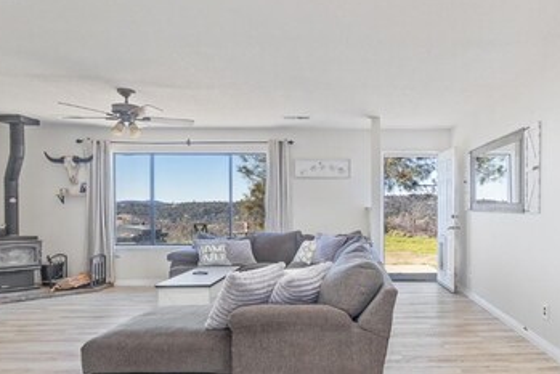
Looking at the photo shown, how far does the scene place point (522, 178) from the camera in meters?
4.06

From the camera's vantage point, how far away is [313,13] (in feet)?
10.0

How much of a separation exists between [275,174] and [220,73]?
3.02 metres

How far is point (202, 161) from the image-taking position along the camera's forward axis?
7.88 metres

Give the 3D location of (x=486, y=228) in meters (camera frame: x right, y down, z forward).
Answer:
(2.44, 0.49, 5.20)

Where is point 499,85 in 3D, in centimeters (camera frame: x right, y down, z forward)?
(228, -105, 463)

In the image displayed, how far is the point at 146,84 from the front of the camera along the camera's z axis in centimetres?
510

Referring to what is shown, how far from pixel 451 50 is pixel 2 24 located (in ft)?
10.4

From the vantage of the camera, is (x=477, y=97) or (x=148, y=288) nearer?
(x=477, y=97)

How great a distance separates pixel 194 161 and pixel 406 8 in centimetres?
547

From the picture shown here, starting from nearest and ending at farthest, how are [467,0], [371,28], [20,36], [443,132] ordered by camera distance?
[467,0] < [371,28] < [20,36] < [443,132]

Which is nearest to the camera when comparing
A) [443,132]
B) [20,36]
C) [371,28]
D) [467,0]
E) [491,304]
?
[467,0]

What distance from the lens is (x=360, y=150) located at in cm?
743

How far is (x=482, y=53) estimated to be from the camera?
12.0 ft

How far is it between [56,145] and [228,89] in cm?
395

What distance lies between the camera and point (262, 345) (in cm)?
266

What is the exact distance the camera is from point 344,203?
7450 millimetres

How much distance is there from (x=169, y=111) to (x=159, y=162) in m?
1.68

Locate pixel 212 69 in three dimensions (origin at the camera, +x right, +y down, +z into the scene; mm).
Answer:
(-564, -1040, 4485)

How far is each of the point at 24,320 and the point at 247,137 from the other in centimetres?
380

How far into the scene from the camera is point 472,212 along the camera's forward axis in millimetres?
5825

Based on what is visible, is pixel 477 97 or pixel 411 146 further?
pixel 411 146
